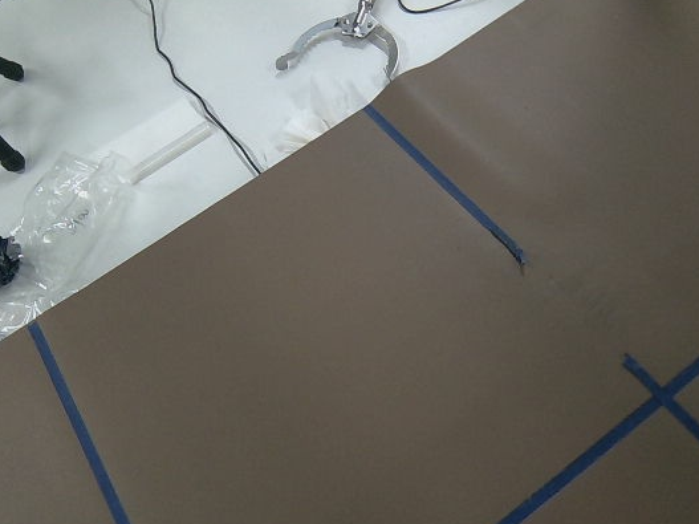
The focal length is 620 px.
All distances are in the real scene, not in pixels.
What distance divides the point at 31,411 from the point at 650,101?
2.168ft

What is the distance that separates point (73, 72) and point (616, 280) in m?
0.80

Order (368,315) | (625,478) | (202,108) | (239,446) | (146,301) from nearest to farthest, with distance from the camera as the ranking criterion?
1. (625,478)
2. (239,446)
3. (368,315)
4. (146,301)
5. (202,108)

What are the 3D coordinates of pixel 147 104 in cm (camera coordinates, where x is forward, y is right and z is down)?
(86.5, -27.9, -21.9)

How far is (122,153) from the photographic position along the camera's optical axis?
2.702 ft

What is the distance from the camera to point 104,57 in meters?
0.92

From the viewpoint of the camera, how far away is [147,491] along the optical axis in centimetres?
49.7

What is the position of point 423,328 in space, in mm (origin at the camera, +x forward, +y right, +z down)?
(536, 65, 58)

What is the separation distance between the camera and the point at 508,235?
57.0cm

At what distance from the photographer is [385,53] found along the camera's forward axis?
0.85 meters

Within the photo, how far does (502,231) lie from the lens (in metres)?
0.57

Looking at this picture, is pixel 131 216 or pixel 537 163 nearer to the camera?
pixel 537 163

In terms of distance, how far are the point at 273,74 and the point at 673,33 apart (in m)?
0.49

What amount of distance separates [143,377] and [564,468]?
0.36m

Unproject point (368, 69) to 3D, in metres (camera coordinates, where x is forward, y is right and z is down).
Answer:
(0.841, 0.025, -0.259)

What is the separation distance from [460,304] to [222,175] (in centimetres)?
38.3

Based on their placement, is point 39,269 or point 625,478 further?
point 39,269

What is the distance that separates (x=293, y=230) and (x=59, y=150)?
43.1 centimetres

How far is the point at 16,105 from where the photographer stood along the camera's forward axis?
89.7 cm

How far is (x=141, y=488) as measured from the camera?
499 mm

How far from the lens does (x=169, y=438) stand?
1.696 ft

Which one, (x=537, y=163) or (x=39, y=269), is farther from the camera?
(x=39, y=269)

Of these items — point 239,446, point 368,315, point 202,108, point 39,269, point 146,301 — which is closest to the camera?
point 239,446
